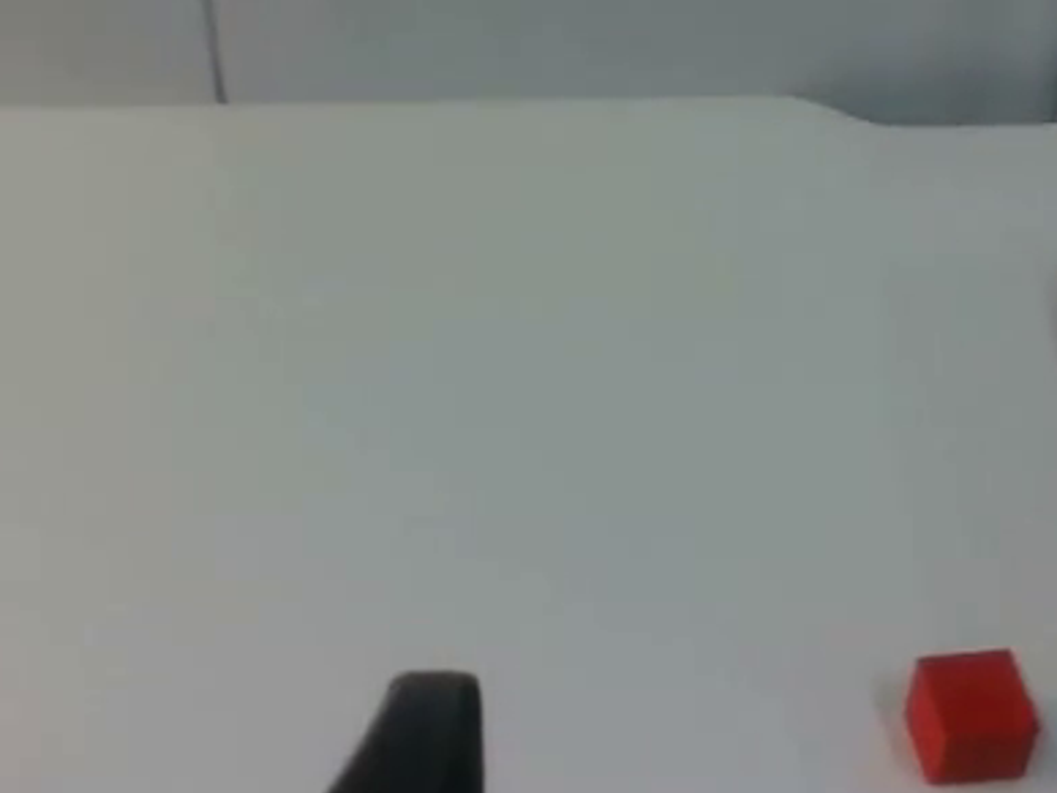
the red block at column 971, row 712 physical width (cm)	4
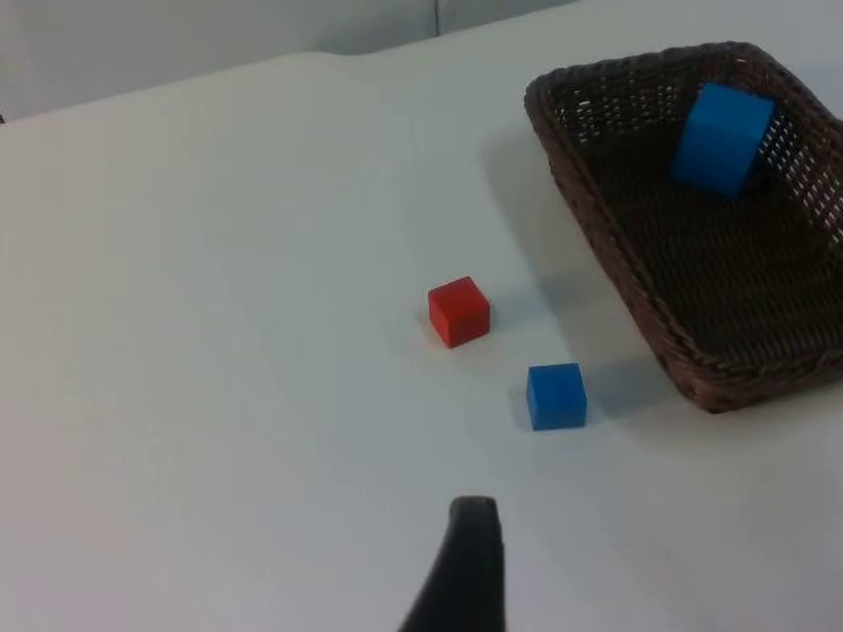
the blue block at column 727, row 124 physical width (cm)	5
